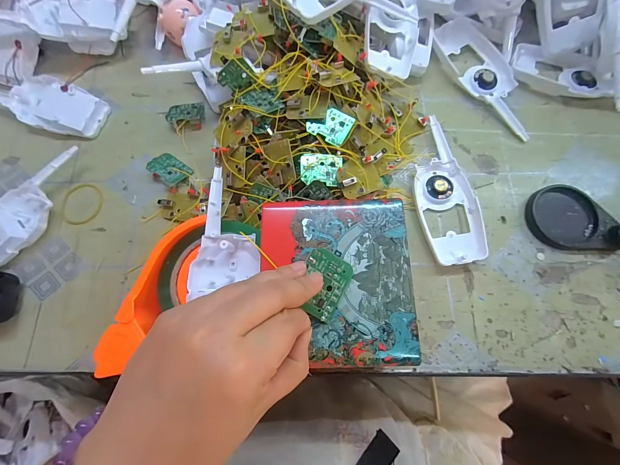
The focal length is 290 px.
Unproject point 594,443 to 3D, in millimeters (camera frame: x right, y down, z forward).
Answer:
(749, 557, 765)

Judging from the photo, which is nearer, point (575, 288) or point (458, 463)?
point (575, 288)

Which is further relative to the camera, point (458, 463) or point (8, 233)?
point (458, 463)

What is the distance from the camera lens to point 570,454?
2.565 feet

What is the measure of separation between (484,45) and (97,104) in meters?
0.474

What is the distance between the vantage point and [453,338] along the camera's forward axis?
0.902ft

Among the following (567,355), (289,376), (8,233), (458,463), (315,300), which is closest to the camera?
(289,376)

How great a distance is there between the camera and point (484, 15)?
34.2 cm

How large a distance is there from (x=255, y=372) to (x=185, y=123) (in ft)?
1.029

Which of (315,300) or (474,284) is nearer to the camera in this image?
(315,300)

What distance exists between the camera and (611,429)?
80.1 centimetres

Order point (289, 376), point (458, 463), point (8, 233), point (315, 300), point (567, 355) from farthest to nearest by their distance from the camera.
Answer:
point (458, 463), point (8, 233), point (567, 355), point (315, 300), point (289, 376)

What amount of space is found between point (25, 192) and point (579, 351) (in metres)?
0.578

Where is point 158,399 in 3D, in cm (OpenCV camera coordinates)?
(-6.6, 7.3, 12.6)

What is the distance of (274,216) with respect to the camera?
0.218 m

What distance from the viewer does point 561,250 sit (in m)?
0.292

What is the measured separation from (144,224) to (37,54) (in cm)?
27.2

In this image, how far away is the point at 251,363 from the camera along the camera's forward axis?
124 millimetres

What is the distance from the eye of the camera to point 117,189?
1.081ft

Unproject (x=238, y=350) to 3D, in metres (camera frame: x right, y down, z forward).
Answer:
(-0.031, 0.051, 0.125)

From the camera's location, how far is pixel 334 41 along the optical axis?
0.957 ft

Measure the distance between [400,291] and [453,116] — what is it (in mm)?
254

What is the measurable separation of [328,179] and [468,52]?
26.3 centimetres
